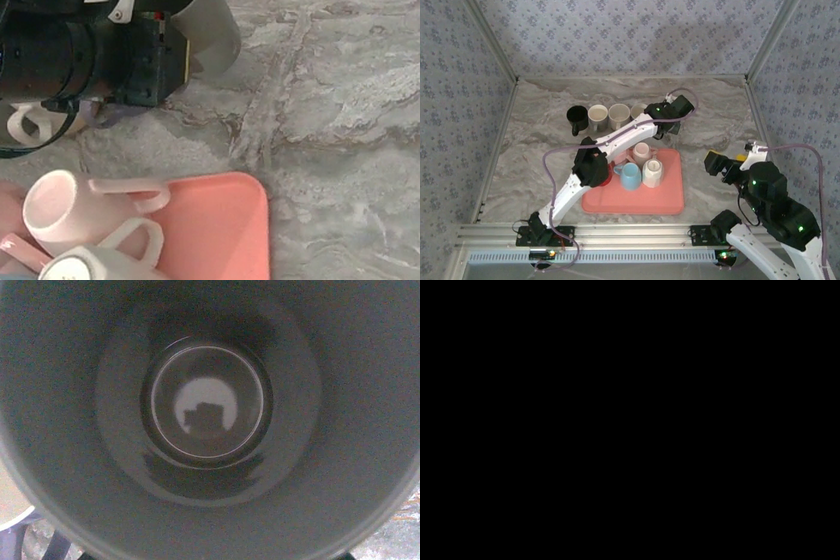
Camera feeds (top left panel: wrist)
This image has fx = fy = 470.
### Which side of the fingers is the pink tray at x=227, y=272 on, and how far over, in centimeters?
About 1.4 cm right.

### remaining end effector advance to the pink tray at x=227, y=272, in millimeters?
214 mm.

